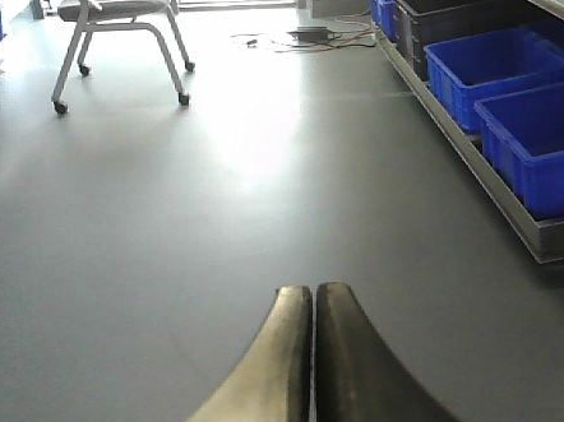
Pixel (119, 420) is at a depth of 1.322 m.
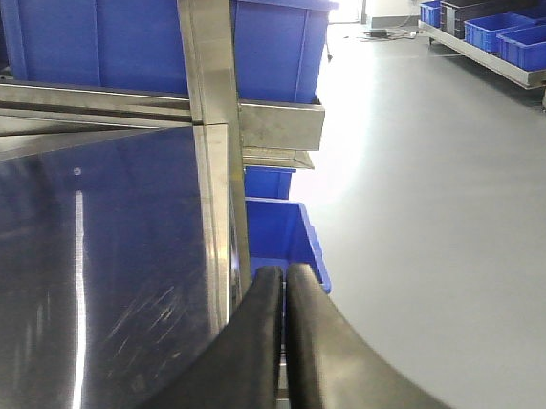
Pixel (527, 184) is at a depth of 2.105 m.
